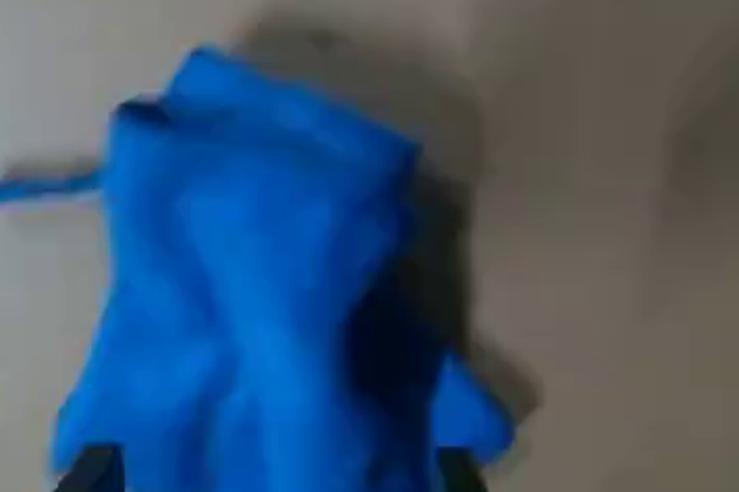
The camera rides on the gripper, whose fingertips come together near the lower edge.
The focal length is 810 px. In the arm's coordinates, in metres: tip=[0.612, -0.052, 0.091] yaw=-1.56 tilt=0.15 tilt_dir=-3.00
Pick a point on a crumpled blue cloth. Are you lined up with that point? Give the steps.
Crumpled blue cloth: at (260, 335)
Going straight down, the gripper lands at: (289, 361)
Error right in the image ≈ -0.008 m
Error up in the image ≈ 0.006 m
Image right, in the arm's axes = (cos(yaw), sin(yaw)) = (cos(-1.56), sin(-1.56)) = (0.011, -1.000)
Image up, in the arm's axes = (-sin(yaw), cos(yaw)) = (1.000, 0.011)
Move = error right · image right + error up · image up = -0.008 · (0.011, -1.000) + 0.006 · (1.000, 0.011) = (0.006, 0.008) m
Target = tip + move = (0.612, -0.052) + (0.006, 0.008) = (0.618, -0.044) m
Distance to move = √(0.006² + 0.008²) = 0.010 m
Lined up (within 0.02 m)? 0.010 < 0.02, so yes
